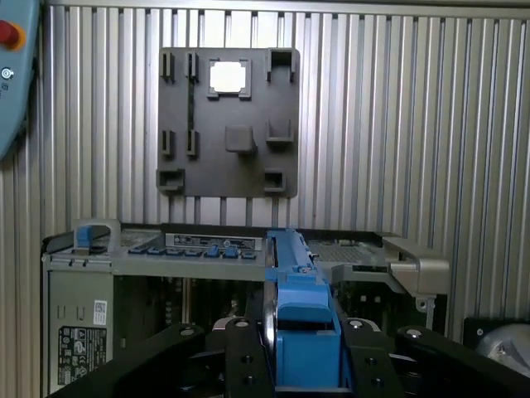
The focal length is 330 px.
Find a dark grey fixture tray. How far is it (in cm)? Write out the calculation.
Location: (228, 173)
Endpoints: (226, 196), (229, 48)
Apparent span = sqrt((229 - 226)^2 + (196 - 48)^2) = 148 px
Real span ≈ 21.5 cm
Distance from the camera = focal length * real span / apparent span = 330 * 21.5 / 148 = 47.9 cm
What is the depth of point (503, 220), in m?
0.493
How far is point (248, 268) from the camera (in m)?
0.326
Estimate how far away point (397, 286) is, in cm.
34.5
